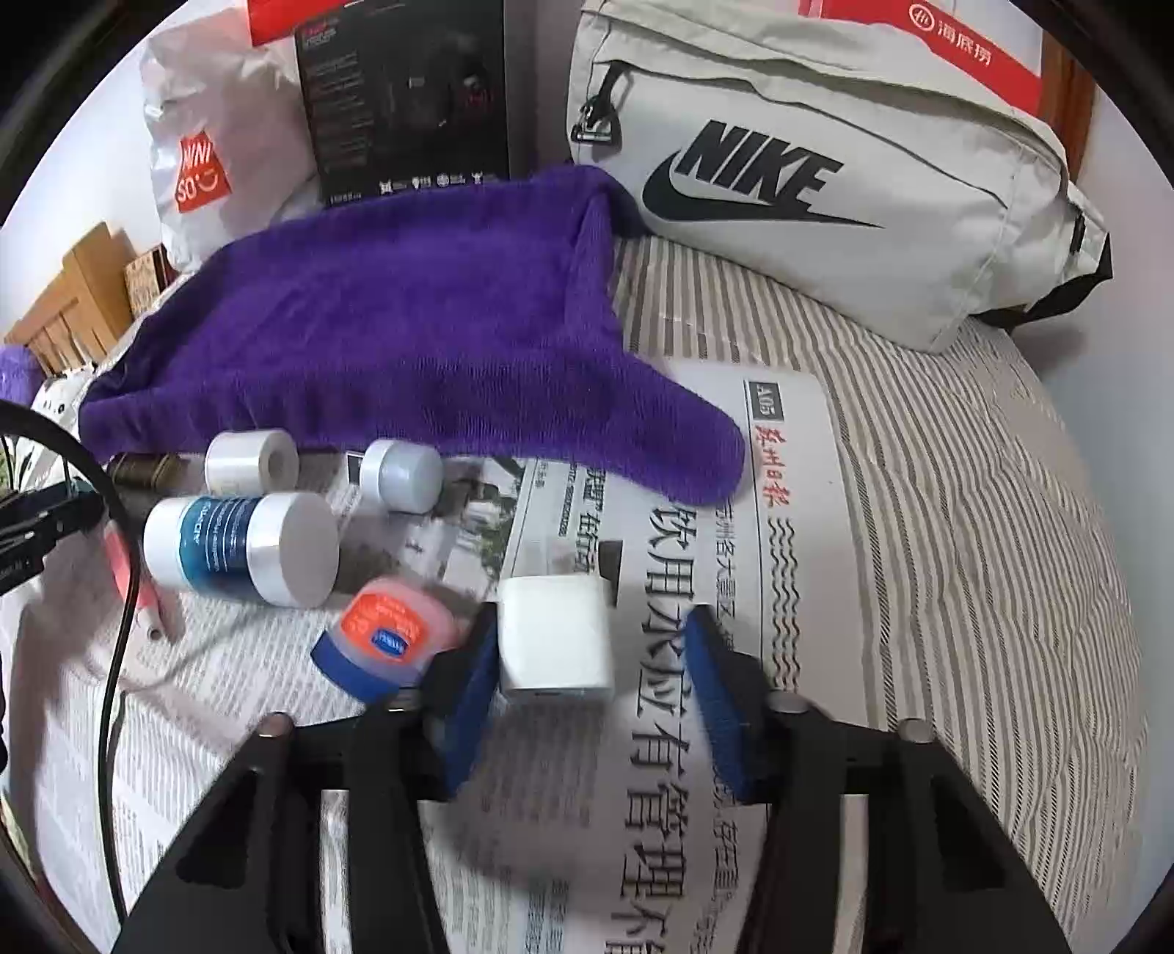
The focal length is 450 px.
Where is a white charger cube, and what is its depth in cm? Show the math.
Location: (552, 621)
Edges: (498, 640), (609, 636)
Apparent size = √((609 − 498)² + (640 − 636)²) = 111 px
True size ≈ 2.6 cm
Distance from the camera = focal length × true size ÷ apparent size = 450 × 2.6 ÷ 111 = 10.5 cm
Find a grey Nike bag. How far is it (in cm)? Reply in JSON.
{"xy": [829, 157], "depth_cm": 16.5}
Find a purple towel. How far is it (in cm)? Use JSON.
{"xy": [454, 319], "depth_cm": 20.2}
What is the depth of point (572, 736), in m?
0.11
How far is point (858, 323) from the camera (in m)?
0.23
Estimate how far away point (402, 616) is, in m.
0.11
